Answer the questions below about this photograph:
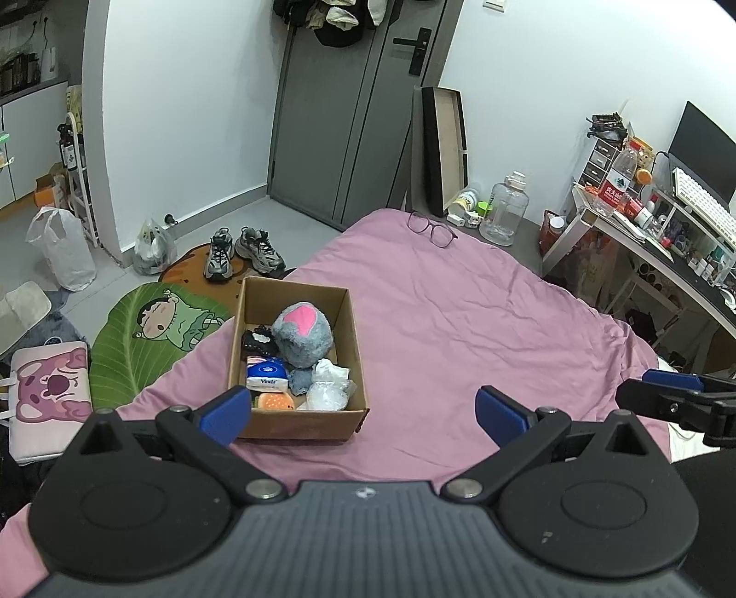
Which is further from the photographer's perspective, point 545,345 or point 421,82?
point 421,82

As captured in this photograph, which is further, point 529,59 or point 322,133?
point 322,133

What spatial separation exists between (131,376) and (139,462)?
1.04 m

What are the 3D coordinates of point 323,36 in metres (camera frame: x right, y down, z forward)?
(-0.169, -1.112, 1.079)

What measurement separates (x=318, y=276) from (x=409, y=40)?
1.11 metres

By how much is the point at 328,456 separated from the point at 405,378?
0.17 meters

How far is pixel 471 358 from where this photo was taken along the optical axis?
22.26 inches

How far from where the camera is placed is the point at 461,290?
0.71 meters

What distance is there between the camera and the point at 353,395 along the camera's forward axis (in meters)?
0.41

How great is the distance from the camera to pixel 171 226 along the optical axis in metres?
1.30

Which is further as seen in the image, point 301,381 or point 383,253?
point 383,253

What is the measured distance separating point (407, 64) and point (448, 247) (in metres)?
0.88

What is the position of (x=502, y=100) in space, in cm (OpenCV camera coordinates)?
(51.7, -76.5, 103.5)

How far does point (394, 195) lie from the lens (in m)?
1.48

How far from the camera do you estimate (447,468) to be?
1.334 ft

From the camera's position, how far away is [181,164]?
1212mm

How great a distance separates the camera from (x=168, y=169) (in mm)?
1164
